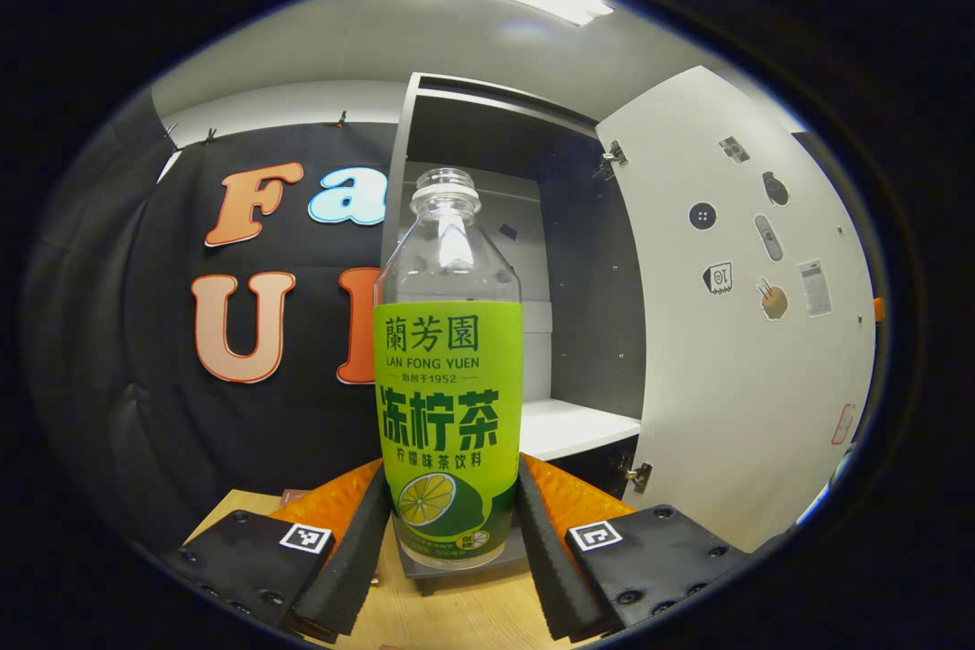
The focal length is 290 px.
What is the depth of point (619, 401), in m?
0.396
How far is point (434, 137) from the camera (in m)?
0.468
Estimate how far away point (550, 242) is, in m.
0.612
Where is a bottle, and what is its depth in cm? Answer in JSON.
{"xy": [446, 290], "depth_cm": 9.3}
